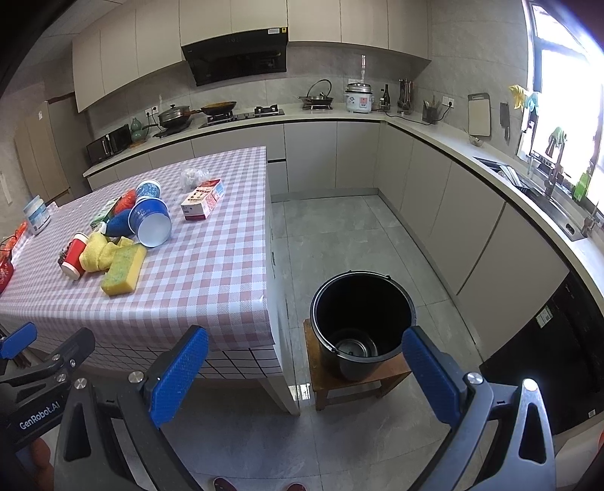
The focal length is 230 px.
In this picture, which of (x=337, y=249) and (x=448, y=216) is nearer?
(x=448, y=216)

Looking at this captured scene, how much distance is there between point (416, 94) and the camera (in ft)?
5.773

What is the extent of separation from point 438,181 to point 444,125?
887 mm

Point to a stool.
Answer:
(355, 386)

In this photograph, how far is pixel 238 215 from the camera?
0.420 meters

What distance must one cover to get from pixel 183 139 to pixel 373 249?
1774mm

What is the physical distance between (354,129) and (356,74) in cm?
78.4

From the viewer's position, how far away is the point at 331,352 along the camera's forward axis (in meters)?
0.431

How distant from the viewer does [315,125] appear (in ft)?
5.429

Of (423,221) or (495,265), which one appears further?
(423,221)

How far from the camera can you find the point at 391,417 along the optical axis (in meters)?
0.827

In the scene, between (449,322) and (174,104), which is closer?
(449,322)

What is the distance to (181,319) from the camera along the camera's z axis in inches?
10.35

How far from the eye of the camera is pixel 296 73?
1.713 m

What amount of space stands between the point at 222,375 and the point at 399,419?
0.875 meters

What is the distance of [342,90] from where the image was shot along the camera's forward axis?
1880mm

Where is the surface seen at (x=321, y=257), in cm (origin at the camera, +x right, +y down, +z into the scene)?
(11.9, -2.2, 160.9)

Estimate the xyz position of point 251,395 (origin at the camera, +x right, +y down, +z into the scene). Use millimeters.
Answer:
(-249, 639, 946)

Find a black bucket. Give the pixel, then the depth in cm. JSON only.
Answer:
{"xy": [362, 321], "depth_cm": 67.5}
